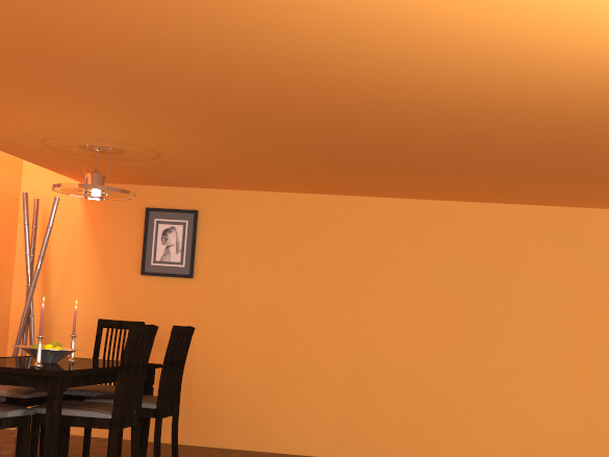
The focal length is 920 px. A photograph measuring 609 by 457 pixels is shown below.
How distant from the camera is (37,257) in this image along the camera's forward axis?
21.1ft

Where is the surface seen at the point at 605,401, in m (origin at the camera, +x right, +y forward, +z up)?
(1.88, 5.63, -1.08)

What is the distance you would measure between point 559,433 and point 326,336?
5.28ft

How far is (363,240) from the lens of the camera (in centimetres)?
603

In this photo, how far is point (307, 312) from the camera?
6.04m

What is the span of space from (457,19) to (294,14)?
1.50 feet

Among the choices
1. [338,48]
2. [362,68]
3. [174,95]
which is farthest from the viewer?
[174,95]

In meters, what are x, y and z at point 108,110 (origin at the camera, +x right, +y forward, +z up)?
(-0.84, 4.10, 0.50)

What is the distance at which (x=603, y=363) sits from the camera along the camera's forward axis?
18.6ft

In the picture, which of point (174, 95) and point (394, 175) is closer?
point (174, 95)

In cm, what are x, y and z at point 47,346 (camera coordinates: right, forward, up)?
(-123, 448, -57)

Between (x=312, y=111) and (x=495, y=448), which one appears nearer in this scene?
(x=312, y=111)

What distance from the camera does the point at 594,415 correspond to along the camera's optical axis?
5.63m

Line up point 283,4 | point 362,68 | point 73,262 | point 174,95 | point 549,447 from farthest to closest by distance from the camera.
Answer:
point 73,262 > point 549,447 > point 174,95 > point 362,68 > point 283,4

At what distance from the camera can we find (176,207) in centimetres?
629

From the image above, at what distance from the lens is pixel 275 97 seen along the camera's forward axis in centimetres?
361

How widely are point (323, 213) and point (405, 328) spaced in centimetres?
93

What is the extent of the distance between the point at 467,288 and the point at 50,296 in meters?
2.82

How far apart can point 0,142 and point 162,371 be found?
1.55m

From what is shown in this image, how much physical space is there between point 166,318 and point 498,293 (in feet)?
7.23

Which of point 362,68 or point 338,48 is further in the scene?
point 362,68

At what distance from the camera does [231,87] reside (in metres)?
3.52

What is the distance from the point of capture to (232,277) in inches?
243
